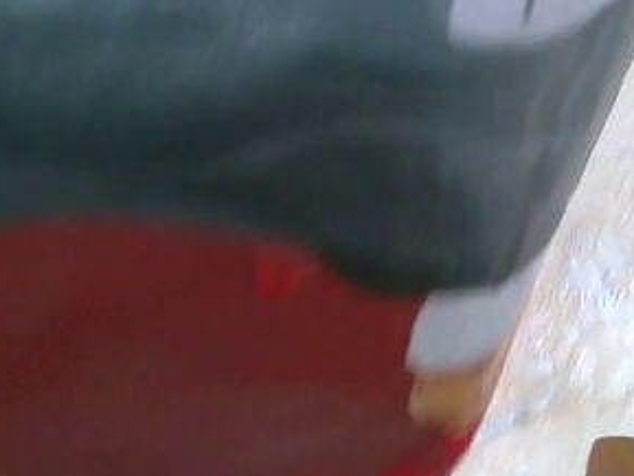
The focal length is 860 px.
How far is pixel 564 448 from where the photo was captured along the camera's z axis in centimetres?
14.6

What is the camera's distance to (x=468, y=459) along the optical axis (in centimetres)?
13.4

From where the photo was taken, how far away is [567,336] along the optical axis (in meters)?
0.14

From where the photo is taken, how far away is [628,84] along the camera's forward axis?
13.4 cm
